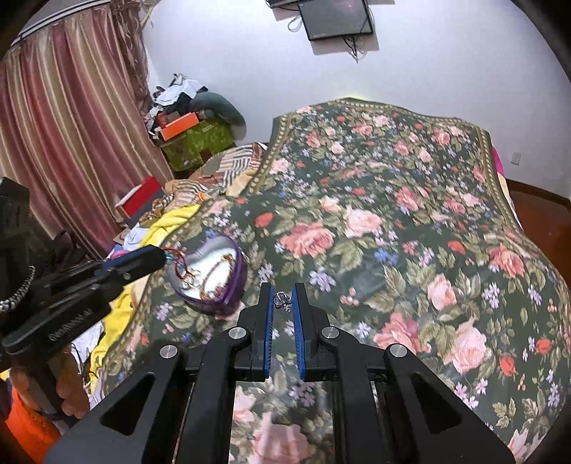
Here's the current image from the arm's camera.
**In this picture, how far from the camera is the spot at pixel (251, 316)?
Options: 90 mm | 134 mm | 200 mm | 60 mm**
90 mm

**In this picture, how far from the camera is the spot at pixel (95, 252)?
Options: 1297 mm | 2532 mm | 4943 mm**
1297 mm

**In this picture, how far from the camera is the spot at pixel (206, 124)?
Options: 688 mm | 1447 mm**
1447 mm

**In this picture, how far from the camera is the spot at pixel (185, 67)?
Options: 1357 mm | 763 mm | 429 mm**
1357 mm

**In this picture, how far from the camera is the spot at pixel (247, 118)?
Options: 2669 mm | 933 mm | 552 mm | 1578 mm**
1578 mm

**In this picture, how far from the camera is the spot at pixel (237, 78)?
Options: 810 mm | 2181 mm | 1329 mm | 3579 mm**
1329 mm

